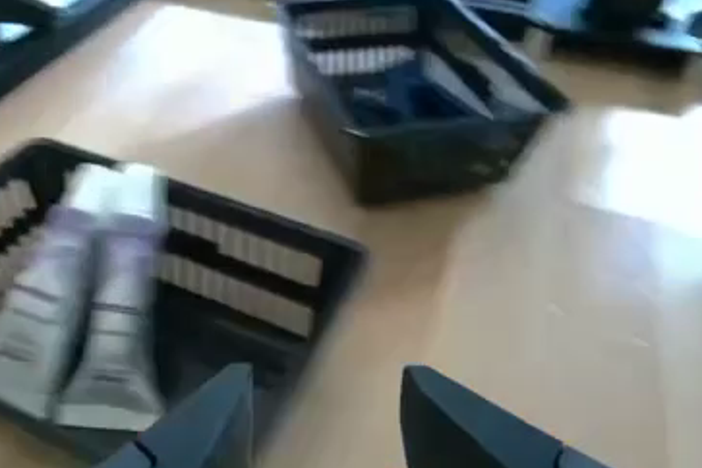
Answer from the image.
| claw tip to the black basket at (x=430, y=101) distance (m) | 0.30 |
